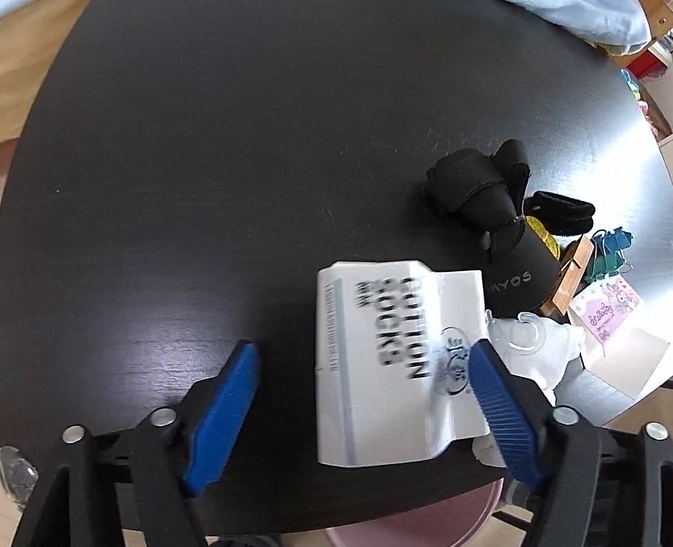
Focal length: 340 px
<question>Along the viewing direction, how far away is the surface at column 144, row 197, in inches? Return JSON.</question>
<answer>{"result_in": 5.3}</answer>
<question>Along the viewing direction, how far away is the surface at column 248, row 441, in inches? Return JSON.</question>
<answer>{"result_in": 4.8}</answer>
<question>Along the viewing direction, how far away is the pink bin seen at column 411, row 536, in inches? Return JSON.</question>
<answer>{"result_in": 13.0}</answer>
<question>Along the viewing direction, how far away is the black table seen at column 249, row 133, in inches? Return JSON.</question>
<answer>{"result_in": 5.9}</answer>
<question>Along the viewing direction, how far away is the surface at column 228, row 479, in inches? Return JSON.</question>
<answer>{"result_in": 4.6}</answer>
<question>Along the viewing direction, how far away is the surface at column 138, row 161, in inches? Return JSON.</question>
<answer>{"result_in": 5.4}</answer>
